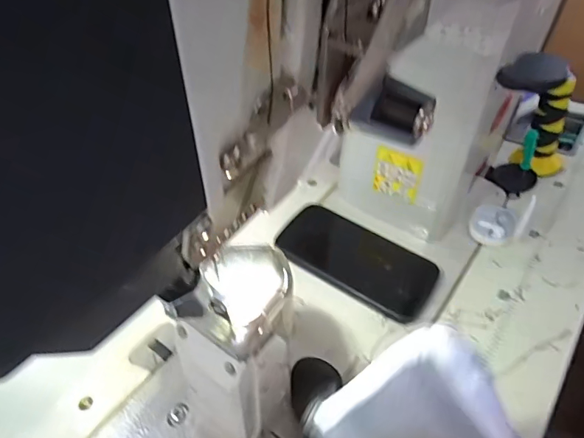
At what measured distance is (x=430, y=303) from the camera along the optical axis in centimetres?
45.6

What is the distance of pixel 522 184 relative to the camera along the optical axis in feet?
1.85

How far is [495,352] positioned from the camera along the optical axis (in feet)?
1.37

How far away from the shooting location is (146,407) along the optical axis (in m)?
0.38

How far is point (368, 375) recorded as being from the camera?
0.27 m

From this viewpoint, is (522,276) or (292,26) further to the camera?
(522,276)

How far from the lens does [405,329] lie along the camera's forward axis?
17.24 inches

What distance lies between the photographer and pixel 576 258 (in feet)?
1.56

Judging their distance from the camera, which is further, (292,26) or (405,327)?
(405,327)

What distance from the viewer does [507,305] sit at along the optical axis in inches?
17.73

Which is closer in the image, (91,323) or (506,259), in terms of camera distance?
(91,323)

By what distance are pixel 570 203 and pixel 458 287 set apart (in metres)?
0.19

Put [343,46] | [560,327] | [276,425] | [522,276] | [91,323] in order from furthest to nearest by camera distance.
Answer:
[522,276] > [560,327] > [276,425] > [91,323] > [343,46]

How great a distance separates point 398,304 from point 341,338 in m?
0.07

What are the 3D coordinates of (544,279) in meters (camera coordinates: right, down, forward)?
(0.257, 0.061, 0.466)

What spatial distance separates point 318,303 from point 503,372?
6.95 inches

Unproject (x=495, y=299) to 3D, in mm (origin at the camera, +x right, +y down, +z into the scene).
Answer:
(204, 80, 456)

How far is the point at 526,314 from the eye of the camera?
44.0 centimetres

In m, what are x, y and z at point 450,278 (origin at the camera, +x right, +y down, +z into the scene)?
(0.165, 0.062, 0.476)

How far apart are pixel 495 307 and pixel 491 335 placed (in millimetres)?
32

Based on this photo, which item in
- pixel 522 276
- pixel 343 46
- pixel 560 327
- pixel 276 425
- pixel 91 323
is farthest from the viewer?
pixel 522 276

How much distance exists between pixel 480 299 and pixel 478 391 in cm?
22.3

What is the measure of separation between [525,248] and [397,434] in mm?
318
